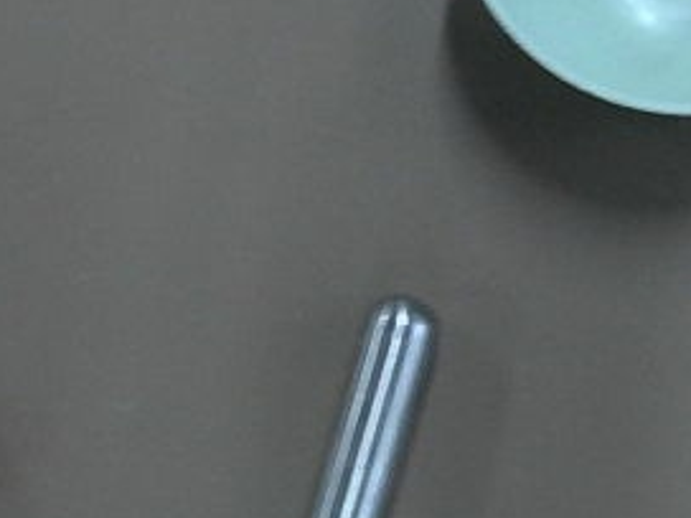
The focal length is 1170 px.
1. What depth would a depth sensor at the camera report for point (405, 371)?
36.7 cm
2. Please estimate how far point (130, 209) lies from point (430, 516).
14.4 cm
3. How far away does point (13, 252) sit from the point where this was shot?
41.9 cm
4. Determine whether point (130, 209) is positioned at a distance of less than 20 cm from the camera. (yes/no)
no
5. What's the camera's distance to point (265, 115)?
40.0 cm
